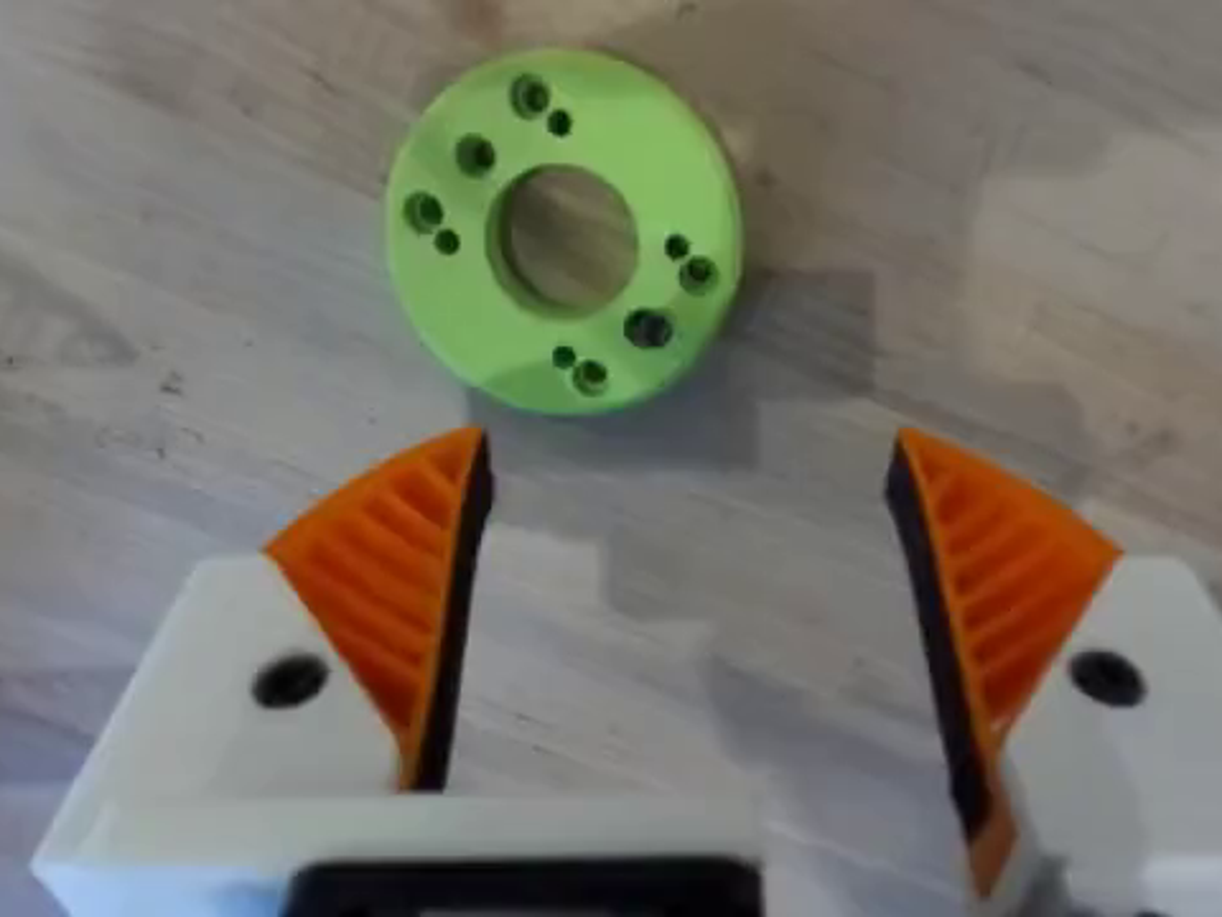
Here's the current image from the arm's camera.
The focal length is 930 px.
Q: Set the gripper width for the green disc: how wide is it? Tell me briefly.
A: Approximately 87 millimeters.
Q: Can you tell how far the green disc is from the camera? Tell me briefly.
A: It's roughly 225 millimeters from the lens.
